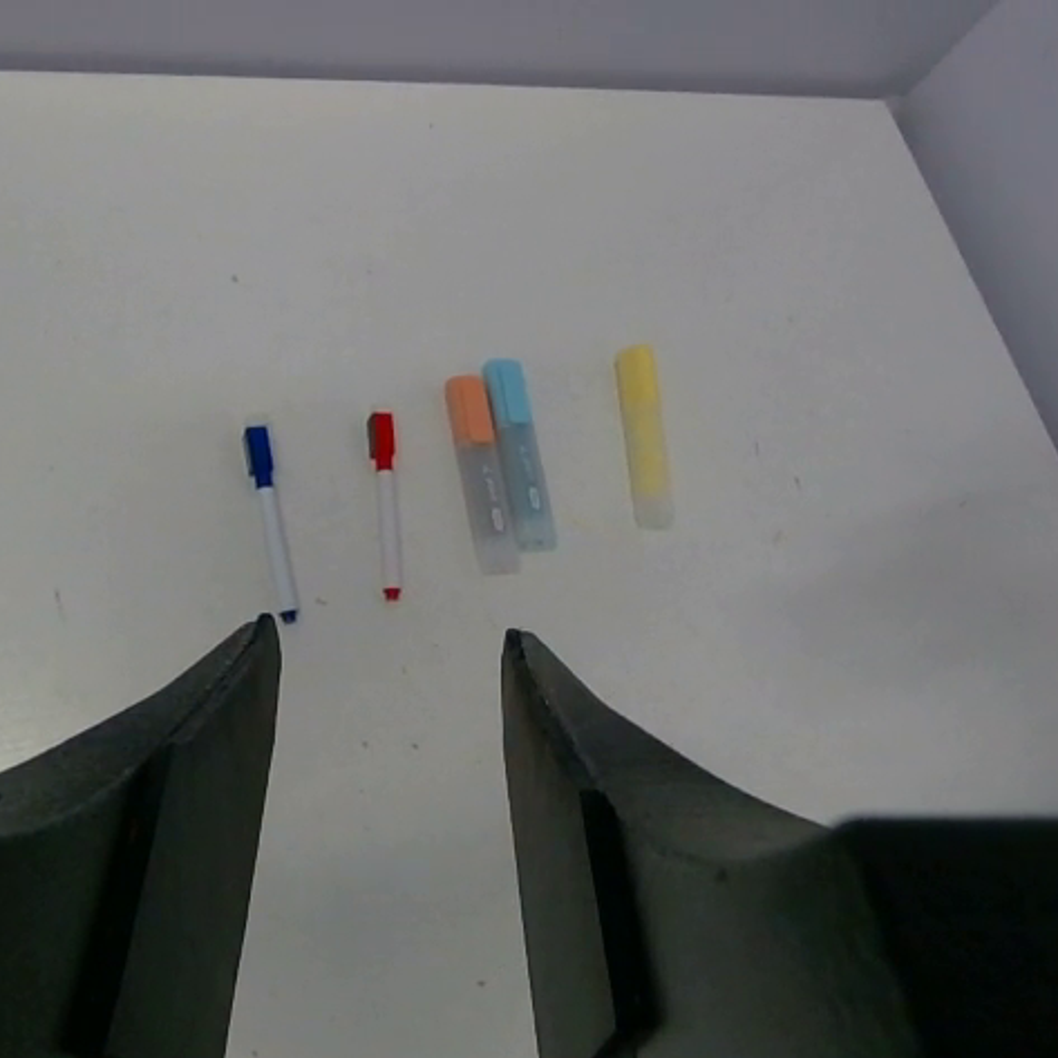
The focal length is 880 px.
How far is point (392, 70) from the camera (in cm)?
58.5
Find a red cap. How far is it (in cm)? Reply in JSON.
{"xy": [383, 439], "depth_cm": 48.4}
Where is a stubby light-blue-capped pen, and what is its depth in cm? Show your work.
Location: (520, 452)
Edges: (501, 358), (538, 551)
Apparent size = sqrt((538 - 501)**2 + (551 - 358)**2) = 197 px
Actual size ~ 11.9 cm
Distance from the camera = focal length * actual size / apparent size = 880 * 11.9 / 197 = 53.2 cm
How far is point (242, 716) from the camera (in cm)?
11.9
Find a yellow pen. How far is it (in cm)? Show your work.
Location: (643, 435)
Edges: (633, 345), (656, 529)
Apparent size = sqrt((656 - 633)**2 + (529 - 345)**2) = 185 px
Actual size ~ 12.0 cm
Distance from the camera = focal length * actual size / apparent size = 880 * 12.0 / 185 = 57.1 cm
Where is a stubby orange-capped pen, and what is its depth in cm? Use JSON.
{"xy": [482, 473], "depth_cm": 49.8}
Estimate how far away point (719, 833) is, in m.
0.069
